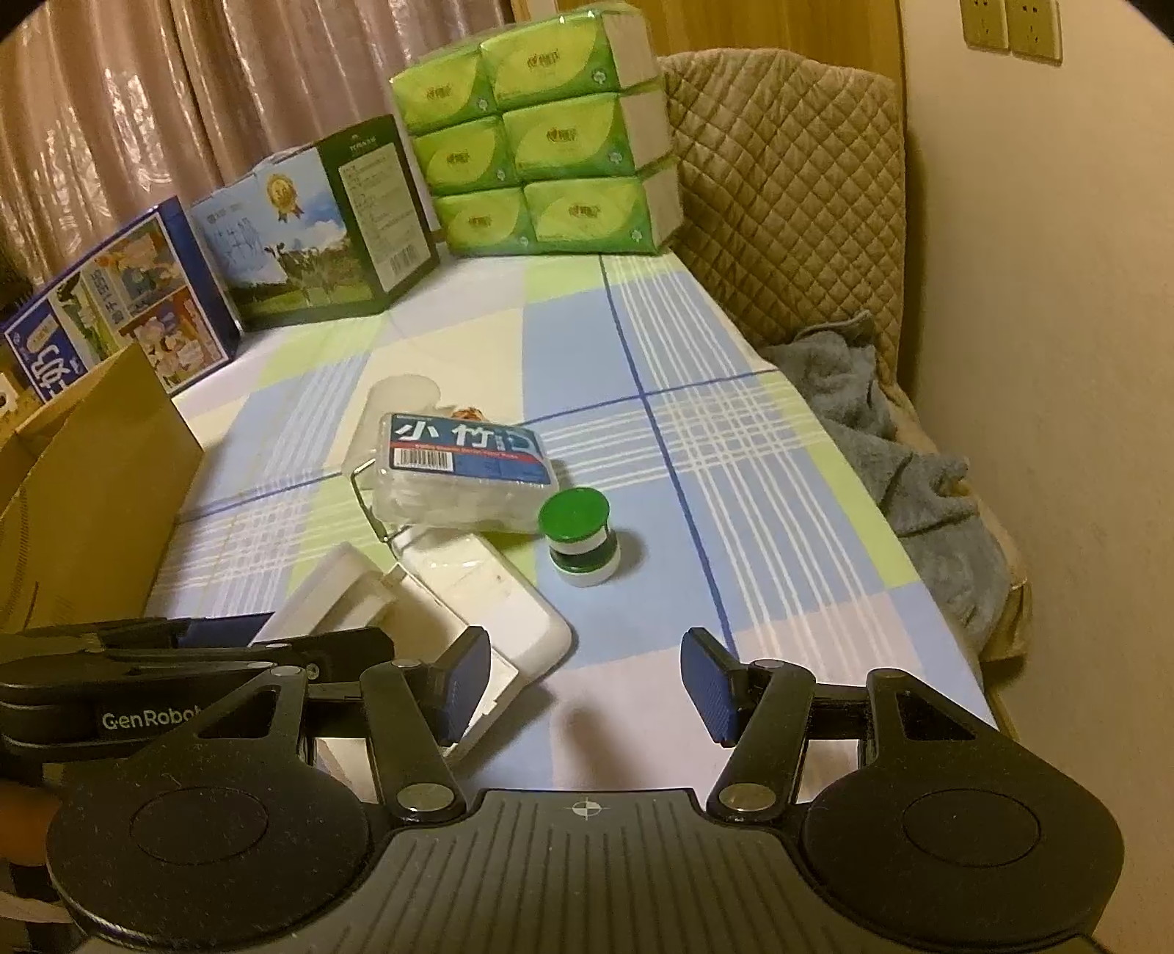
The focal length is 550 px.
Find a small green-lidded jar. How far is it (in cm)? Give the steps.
Position in the image: (572, 521)
Edges: (567, 489), (591, 585)
Span in pixels = √((591 - 567)² + (585 - 489)²) = 99 px
True span ≈ 4.3 cm
Distance from the camera = focal length × true span / span in pixels = 550 × 4.3 / 99 = 23.9 cm
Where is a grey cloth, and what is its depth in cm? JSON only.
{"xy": [829, 362], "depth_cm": 68.1}
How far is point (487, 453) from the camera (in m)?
0.258
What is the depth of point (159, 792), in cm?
4.5
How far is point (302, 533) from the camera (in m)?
0.312
